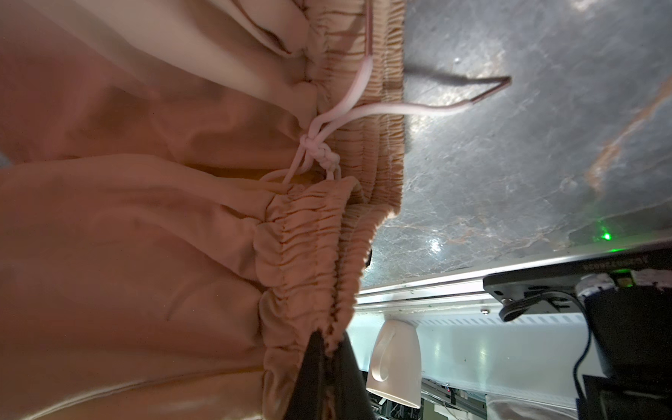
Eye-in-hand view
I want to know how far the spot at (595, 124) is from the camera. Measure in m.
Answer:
0.133 metres
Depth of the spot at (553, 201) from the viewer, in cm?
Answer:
17.7 centimetres
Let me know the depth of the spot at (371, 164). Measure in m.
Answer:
0.152 metres
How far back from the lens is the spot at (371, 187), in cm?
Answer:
15.8 centimetres
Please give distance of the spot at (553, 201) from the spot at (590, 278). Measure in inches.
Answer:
3.3 inches
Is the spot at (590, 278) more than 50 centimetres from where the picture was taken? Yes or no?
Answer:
no
